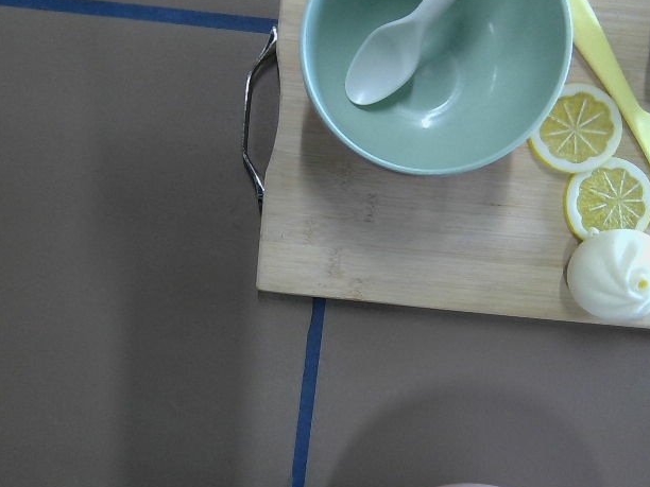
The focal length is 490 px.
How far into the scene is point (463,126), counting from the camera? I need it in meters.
Somewhere near 0.293 m.
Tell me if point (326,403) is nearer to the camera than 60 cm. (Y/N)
Y
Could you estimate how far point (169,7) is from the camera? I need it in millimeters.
Estimated at 328 mm.
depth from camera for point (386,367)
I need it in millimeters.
342 mm from the camera.
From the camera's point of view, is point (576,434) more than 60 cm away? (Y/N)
N
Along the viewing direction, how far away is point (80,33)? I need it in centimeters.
I'd estimate 32.9 cm.
